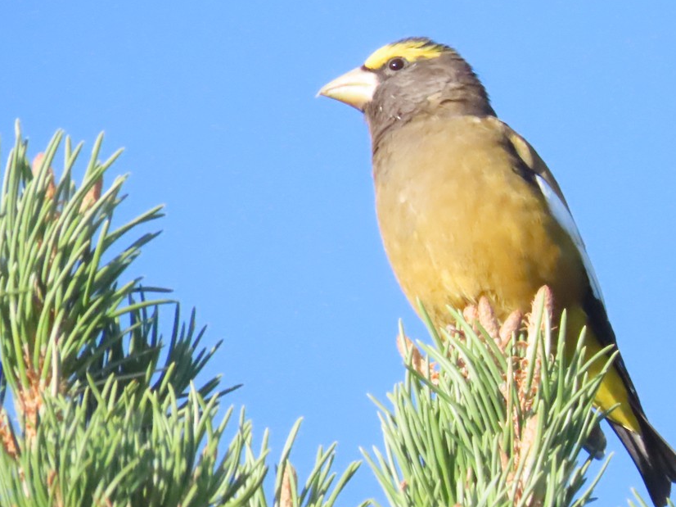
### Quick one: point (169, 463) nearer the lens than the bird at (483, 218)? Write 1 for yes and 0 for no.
1

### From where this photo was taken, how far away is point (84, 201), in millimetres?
303 millimetres or so.

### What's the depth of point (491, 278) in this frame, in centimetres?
I'd say 48.7 centimetres.

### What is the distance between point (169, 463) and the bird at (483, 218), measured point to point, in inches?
8.8 inches

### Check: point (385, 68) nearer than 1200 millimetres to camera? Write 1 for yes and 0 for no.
1

